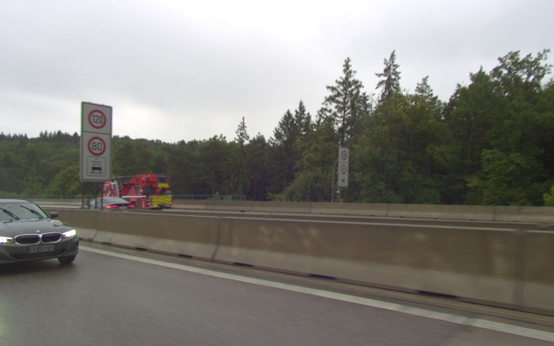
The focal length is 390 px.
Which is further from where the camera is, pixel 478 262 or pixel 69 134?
pixel 69 134

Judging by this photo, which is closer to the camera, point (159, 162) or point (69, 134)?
point (69, 134)

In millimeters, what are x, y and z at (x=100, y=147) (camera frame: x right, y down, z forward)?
(-6857, -980, 15192)

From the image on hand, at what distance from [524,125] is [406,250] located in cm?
4669

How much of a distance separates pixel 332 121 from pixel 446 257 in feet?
173

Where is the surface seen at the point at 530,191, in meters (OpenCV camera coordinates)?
(31.15, 2.19, 48.64)

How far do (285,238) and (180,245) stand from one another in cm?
338

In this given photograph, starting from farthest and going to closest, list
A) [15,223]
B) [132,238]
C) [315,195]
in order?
[315,195] > [132,238] > [15,223]

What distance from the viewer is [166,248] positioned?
10042 mm

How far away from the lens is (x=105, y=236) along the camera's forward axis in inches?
483

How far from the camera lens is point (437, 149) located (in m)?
56.0

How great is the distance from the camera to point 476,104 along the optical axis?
5712cm

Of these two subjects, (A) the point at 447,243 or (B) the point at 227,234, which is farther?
(B) the point at 227,234

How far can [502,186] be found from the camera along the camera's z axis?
48.4 m

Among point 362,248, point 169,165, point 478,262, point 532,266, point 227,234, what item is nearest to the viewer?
point 532,266

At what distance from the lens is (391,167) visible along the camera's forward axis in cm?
5312

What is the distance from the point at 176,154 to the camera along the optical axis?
72.5 metres

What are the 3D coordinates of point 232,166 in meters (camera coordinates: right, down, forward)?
(-8.45, -1.12, 74.21)

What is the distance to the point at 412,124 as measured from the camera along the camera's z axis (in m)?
57.1

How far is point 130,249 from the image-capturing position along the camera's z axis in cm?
1105

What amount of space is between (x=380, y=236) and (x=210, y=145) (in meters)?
66.4

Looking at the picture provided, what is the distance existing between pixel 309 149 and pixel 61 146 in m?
57.3

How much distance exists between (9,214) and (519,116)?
48.6 metres
